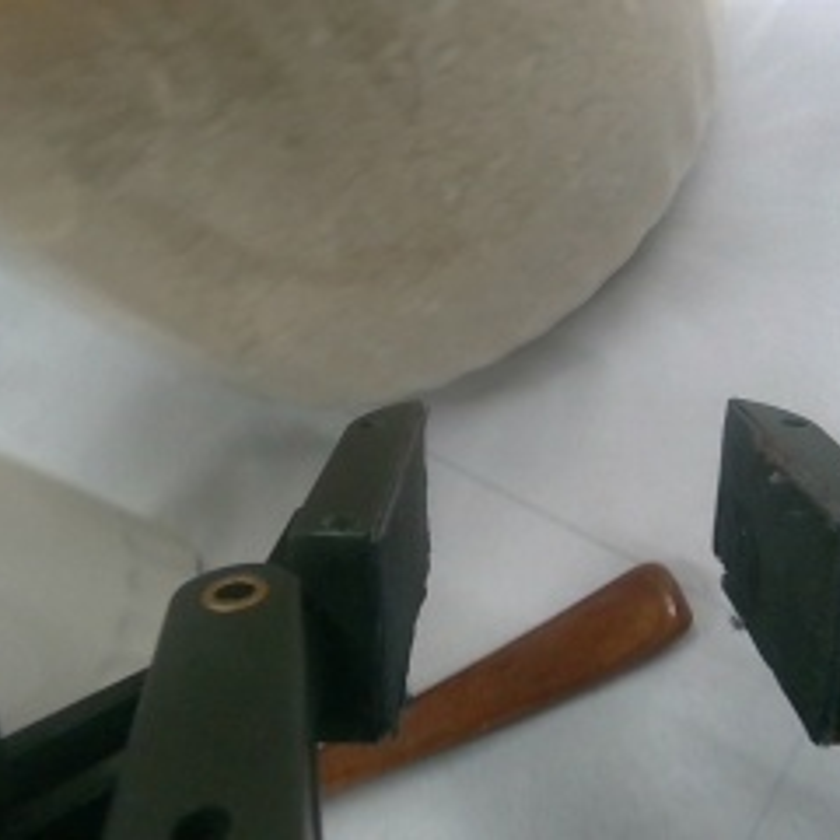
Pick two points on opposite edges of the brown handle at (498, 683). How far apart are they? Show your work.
Actual size ≈ 1.3 cm
Edge pixels: (484, 659), (519, 719)
Size in the image = sqrt((519 - 484)^2 + (719 - 659)^2) = 69 px
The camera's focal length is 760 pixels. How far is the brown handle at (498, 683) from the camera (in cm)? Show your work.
Depth = focal length * actual size / size in the image = 760 * 1.3 / 69 = 14.3 cm
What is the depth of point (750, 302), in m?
0.17
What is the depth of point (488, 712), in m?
0.15
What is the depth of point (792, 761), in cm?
13.0
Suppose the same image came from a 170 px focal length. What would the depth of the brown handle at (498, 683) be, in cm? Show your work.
Depth = focal length * actual size / size in the image = 170 * 1.3 / 69 = 3.2 cm
